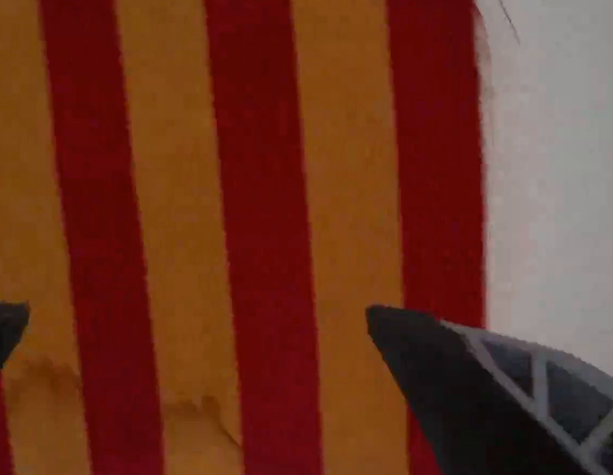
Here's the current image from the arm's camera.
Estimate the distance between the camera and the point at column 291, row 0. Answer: The depth of the point at column 291, row 0 is 277 mm.
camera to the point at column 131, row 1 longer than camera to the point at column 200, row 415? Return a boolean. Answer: false
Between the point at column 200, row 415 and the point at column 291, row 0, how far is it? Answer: Between the point at column 291, row 0 and the point at column 200, row 415, the distance is 253 mm.
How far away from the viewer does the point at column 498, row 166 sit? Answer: The picture puts the point at column 498, row 166 at a depth of 311 mm.
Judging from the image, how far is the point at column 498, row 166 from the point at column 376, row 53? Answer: In the real scene, the point at column 498, row 166 and the point at column 376, row 53 are separated by 95 mm, point to point.
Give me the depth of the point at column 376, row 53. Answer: From where the picture was taken, the point at column 376, row 53 is about 286 mm away.
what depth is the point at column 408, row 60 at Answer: The distance between the camera and the point at column 408, row 60 comes out to 286 mm.
